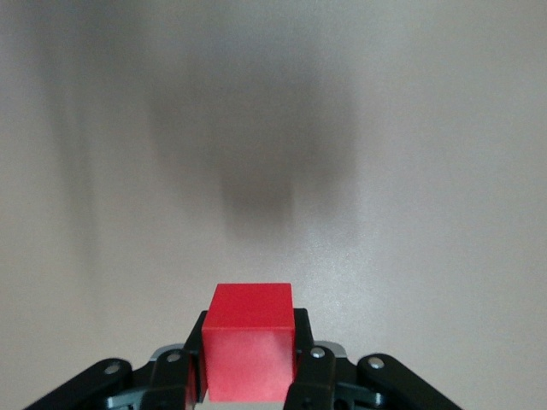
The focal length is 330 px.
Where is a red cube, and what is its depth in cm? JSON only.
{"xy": [251, 351], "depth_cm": 12.6}
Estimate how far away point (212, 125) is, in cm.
23.7
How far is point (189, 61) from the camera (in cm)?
23.1
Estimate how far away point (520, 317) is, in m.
0.241
